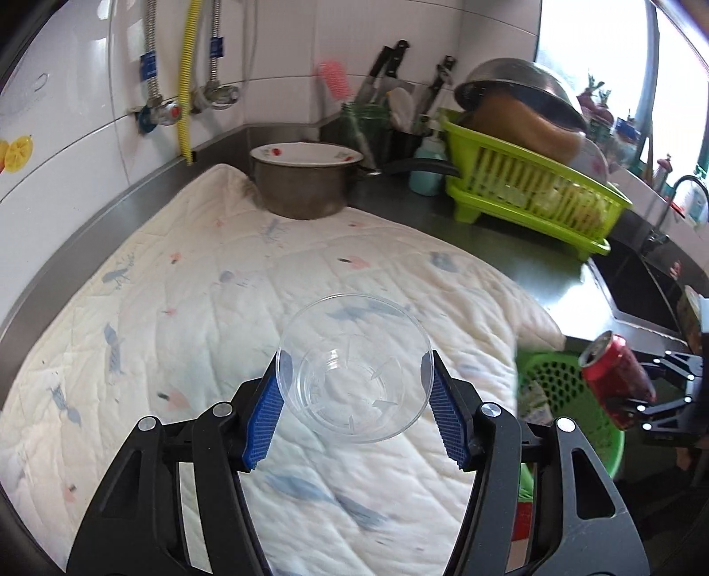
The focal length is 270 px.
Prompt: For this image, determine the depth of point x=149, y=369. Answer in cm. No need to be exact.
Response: It's 21 cm away.

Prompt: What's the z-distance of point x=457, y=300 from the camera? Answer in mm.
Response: It's roughly 310 mm from the lens.

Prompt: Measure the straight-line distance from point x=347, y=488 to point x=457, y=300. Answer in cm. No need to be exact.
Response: That's roughly 24 cm.

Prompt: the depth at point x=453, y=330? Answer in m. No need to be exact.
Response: Close to 0.28 m.

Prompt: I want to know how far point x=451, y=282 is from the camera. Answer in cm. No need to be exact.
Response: I'd estimate 34 cm.

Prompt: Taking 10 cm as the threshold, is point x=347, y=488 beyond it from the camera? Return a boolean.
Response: True

